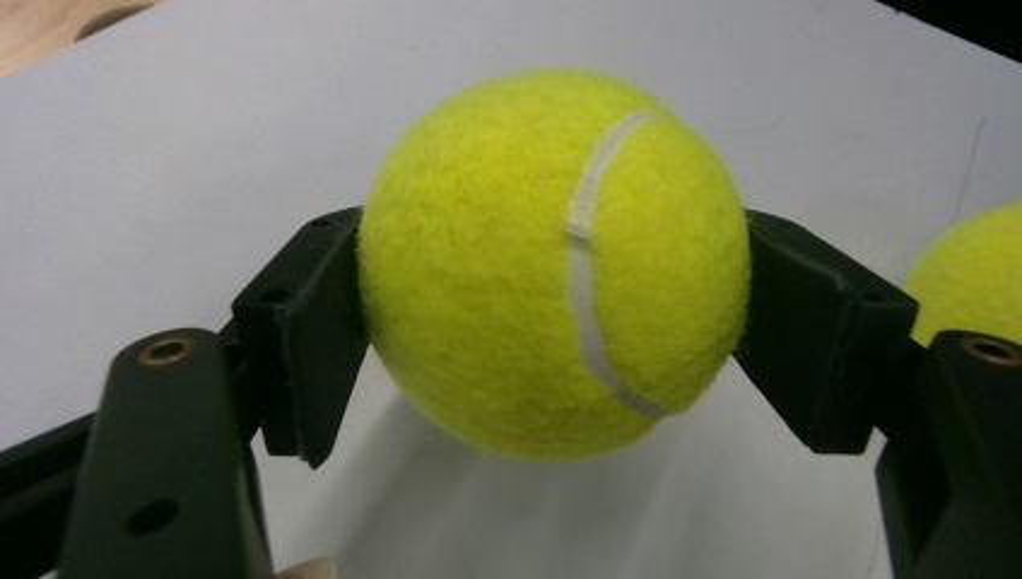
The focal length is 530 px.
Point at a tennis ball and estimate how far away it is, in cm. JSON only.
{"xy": [555, 244], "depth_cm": 7.3}
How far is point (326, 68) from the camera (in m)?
0.198
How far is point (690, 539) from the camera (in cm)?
12.9
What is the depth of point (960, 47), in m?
0.266
